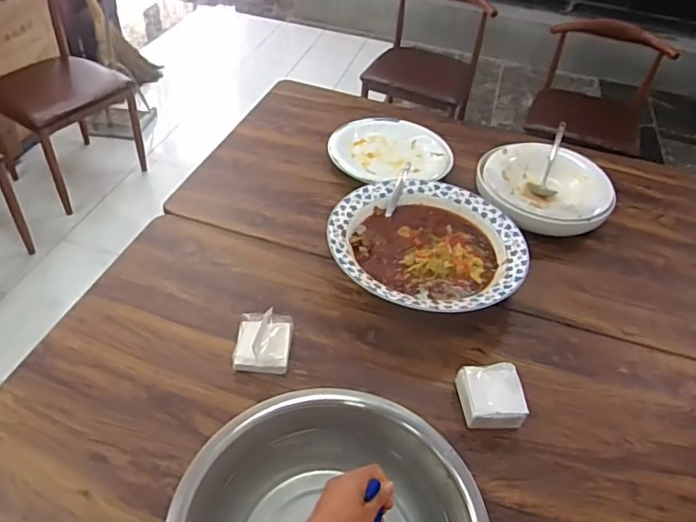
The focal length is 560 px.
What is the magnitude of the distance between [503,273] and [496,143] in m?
0.612

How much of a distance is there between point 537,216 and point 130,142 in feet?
6.592

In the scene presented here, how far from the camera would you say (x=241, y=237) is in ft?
3.775

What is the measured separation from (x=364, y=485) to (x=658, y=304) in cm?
83.7

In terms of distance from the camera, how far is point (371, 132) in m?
1.429

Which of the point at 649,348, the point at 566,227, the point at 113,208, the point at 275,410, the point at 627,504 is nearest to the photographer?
the point at 275,410

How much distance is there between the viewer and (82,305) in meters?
0.986

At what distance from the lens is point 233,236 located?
115.0 cm

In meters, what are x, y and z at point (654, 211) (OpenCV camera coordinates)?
(0.728, -0.117, 1.326)

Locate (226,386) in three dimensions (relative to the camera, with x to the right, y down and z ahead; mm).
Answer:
(-194, 200, 890)

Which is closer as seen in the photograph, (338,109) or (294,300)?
(294,300)

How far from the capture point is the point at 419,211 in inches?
46.97

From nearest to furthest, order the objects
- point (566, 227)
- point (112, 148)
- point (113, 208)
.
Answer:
point (566, 227) → point (113, 208) → point (112, 148)

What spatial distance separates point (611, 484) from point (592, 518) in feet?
0.216

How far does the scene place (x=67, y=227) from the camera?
2.167 meters

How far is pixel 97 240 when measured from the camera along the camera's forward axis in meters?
2.073

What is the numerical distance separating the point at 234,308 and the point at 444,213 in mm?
484

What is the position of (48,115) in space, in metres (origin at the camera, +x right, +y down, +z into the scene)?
(-1.041, -0.507, 1.939)

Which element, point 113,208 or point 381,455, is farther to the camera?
point 113,208

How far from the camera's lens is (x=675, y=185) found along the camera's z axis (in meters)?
1.365

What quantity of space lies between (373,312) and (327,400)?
32.5cm

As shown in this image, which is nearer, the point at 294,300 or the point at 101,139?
the point at 294,300

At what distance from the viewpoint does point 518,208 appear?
120.5cm
